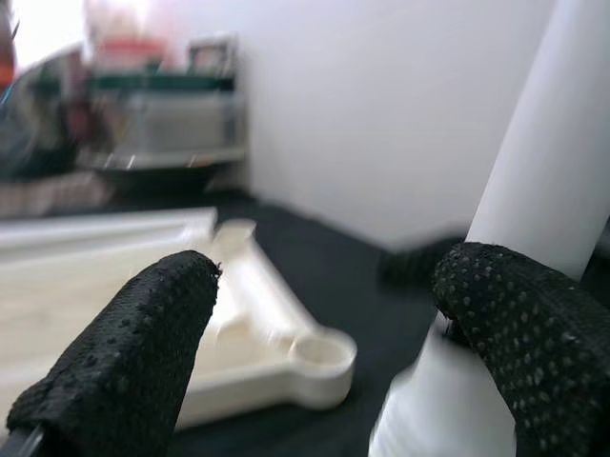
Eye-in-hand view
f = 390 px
At what distance from the camera does pixel (x=143, y=402) appear?
(A) 27.8 centimeters (B) 59.3 centimeters (C) 13.0 centimeters (D) 6.1 centimeters
Answer:
D
Tell me how far into the scene pixel (x=31, y=147) sits, measured from the camera.
(A) 66.9 centimeters (B) 107.2 centimeters
Answer:
B
If you measured from the camera, would pixel (x=570, y=377) or pixel (x=475, y=246) be closer?
(A) pixel (x=475, y=246) (B) pixel (x=570, y=377)
Answer:
B
How much distance separates the camera from pixel (x=558, y=89)?
(A) 12.4 centimeters (B) 25.1 centimeters (C) 6.1 centimeters (D) 3.0 centimeters
Answer:
A
Judge whether pixel (x=180, y=268) lies more than 11 centimeters away from the camera.
(A) No (B) Yes
Answer:
A
At what distance from the camera does pixel (x=193, y=256) appear?
(A) 4.5 centimeters (B) 9.3 centimeters (C) 2.2 centimeters
Answer:
B
Can you measure pixel (x=143, y=402) to pixel (x=180, y=268)?
(A) 3.0 centimeters (B) 4.5 centimeters (C) 2.0 centimeters (D) 1.4 centimeters
Answer:
A
Distance, pixel (x=570, y=377) to pixel (x=193, y=256)?
(A) 14.8 centimeters (B) 7.8 centimeters
Answer:
B
